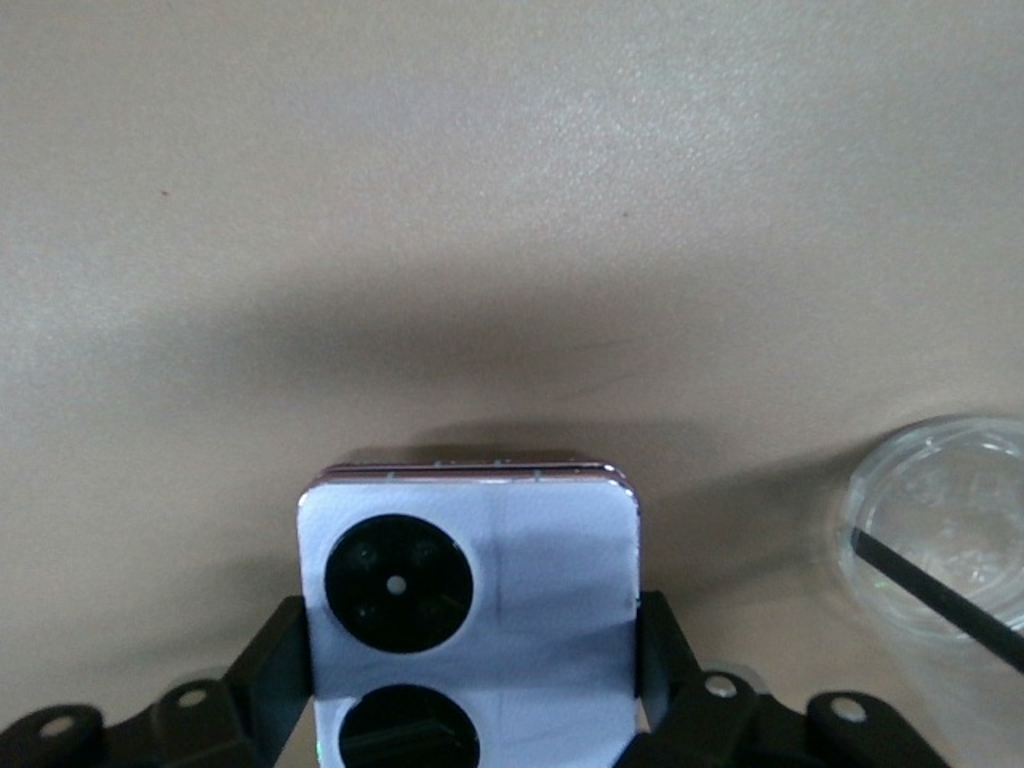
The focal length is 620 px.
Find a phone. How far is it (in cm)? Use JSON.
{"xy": [468, 575], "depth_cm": 12.6}
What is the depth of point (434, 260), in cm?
14.9
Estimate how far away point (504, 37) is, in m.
0.137
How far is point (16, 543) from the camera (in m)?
0.171
